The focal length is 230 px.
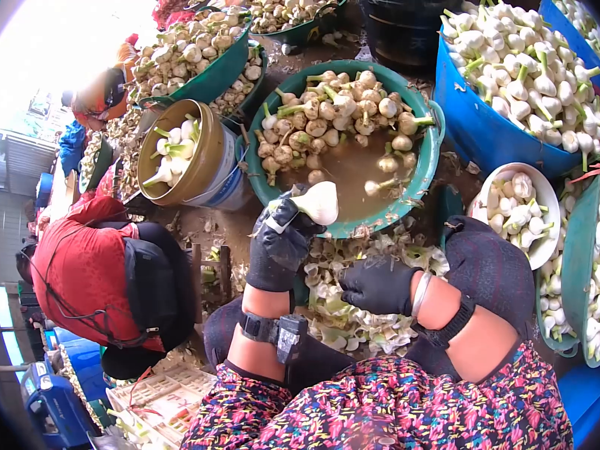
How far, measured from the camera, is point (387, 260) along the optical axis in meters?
0.281

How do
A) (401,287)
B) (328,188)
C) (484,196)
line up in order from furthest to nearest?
(484,196), (328,188), (401,287)

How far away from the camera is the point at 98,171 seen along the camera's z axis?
1094 mm

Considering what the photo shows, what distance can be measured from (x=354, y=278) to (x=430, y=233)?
470mm

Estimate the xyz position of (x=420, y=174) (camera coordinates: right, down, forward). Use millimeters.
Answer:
(318, -135, 544)

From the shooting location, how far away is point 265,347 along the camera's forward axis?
0.281 meters

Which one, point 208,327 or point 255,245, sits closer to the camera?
point 255,245

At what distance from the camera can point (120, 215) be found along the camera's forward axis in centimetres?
70.7

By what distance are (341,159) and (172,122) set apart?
54.2 centimetres

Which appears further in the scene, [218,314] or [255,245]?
[218,314]

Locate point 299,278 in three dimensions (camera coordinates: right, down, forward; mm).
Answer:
(-3, 165, 705)

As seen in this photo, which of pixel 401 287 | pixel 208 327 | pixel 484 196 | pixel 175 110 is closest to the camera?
pixel 401 287

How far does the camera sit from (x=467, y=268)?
0.274 m

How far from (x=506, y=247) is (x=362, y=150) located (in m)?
0.478

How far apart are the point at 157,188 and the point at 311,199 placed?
0.570 m

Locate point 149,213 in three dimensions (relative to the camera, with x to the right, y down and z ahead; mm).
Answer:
(-771, -59, 998)

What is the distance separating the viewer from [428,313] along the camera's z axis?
0.218m

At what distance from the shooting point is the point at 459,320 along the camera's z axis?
0.648 ft

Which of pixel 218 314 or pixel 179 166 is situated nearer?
pixel 218 314

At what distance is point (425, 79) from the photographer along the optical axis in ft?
2.181

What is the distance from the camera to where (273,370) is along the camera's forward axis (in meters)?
0.279

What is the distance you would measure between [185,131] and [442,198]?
2.577 feet

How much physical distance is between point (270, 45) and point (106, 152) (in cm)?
135.0
